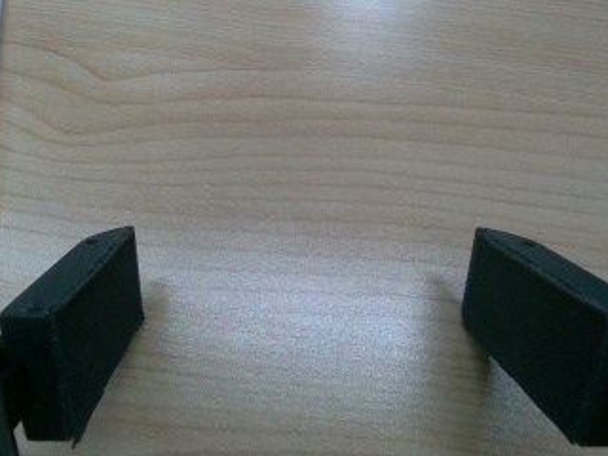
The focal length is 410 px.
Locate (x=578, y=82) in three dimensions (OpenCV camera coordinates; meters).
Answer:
(0.095, -0.050, 0.152)

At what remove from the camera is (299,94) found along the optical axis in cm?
13.9

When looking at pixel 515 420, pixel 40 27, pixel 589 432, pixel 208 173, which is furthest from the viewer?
pixel 40 27

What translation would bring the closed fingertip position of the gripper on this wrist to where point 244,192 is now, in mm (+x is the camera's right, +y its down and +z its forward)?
(-16, -17, 6)

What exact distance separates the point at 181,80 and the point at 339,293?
9.0 cm

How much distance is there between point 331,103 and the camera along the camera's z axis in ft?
0.453

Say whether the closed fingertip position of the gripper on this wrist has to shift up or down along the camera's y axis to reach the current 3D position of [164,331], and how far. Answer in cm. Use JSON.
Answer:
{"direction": "down", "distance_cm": 1.9}

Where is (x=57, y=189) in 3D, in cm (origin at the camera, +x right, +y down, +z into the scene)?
(-7.2, -1.1, 11.4)

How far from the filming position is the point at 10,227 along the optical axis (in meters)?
0.107

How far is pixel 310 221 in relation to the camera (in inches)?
4.61

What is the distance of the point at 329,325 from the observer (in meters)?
0.104

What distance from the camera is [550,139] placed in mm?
138

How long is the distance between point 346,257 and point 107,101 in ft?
0.306

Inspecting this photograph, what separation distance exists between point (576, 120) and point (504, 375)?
3.56 inches

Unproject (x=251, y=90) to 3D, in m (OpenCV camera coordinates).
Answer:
(-0.018, -0.046, 0.138)

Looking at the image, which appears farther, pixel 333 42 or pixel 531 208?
pixel 333 42

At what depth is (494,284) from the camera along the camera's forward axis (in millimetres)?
84

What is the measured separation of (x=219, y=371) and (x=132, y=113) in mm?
87

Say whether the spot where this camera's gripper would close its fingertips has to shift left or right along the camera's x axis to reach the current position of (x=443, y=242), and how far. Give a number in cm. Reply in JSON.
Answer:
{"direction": "right", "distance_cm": 4.0}

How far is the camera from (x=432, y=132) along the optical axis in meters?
0.136

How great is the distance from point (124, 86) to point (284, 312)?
94 mm

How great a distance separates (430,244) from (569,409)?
0.055m

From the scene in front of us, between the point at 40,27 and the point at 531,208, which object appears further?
the point at 40,27

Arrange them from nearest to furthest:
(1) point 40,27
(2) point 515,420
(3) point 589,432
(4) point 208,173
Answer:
(3) point 589,432 → (2) point 515,420 → (4) point 208,173 → (1) point 40,27

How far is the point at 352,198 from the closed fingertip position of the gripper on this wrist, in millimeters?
23

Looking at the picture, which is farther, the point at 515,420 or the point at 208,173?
the point at 208,173

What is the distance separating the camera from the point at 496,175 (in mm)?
130
